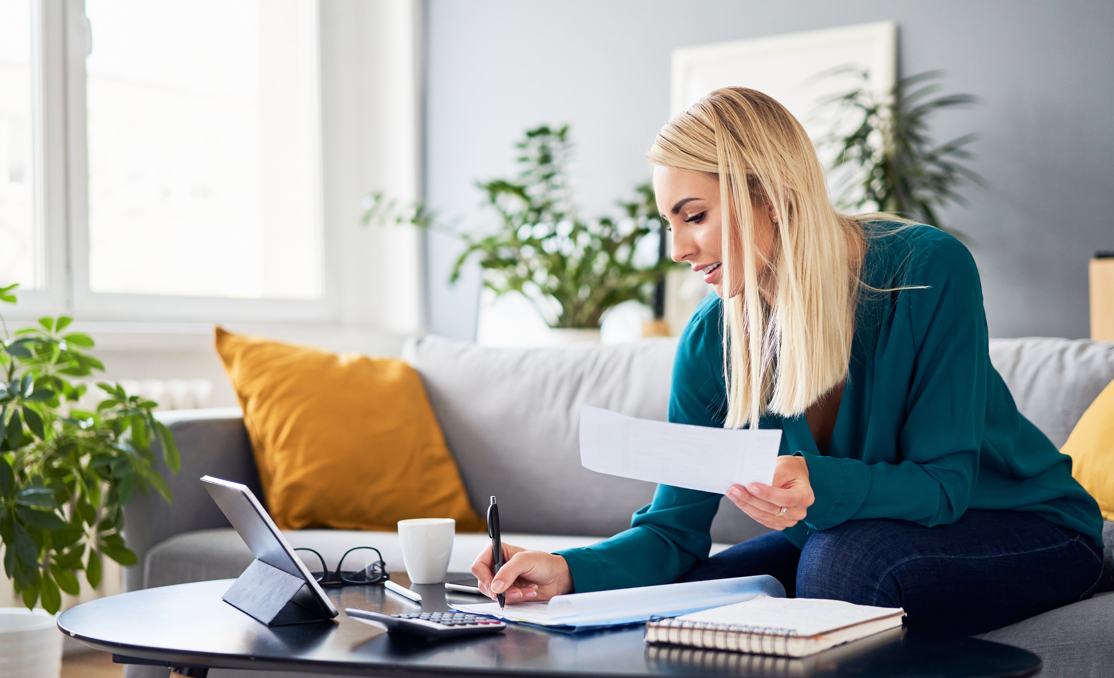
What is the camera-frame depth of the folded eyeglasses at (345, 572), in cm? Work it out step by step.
Edges: (295, 549), (389, 578)
Physical span across the view ~ 12.7 cm
Apparent span = sqrt((389 - 295)**2 + (578 - 549)**2) = 98 px
Focal length ~ 990 px
Distance = focal length * physical span / apparent span = 990 * 12.7 / 98 = 128.3 cm
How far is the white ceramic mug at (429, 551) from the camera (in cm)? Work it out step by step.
Edges: (426, 518), (426, 584)
Physical span across the view ~ 8.2 cm
Apparent span = 584 - 518 = 66 px
Distance = focal length * physical span / apparent span = 990 * 8.2 / 66 = 123.0 cm
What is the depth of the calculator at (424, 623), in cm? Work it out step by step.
Edges: (351, 616), (501, 621)
Physical span across the view ~ 14.0 cm
Apparent span = sqrt((501 - 351)**2 + (621 - 616)**2) = 150 px
Distance = focal length * physical span / apparent span = 990 * 14.0 / 150 = 92.4 cm
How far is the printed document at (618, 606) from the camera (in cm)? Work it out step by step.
Edges: (468, 612), (780, 583)
Physical span across the view ~ 31.8 cm
Apparent span = sqrt((780 - 468)**2 + (612 - 583)**2) = 313 px
Distance = focal length * physical span / apparent span = 990 * 31.8 / 313 = 100.6 cm
